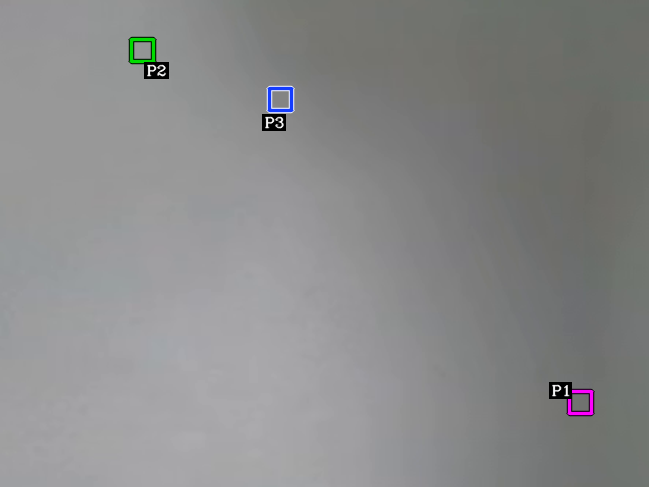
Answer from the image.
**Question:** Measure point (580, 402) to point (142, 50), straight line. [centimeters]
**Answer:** 16.1

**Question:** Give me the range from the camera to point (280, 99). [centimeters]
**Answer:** 27.0

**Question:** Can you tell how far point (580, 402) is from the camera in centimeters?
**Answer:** 27.9

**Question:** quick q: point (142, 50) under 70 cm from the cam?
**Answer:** yes

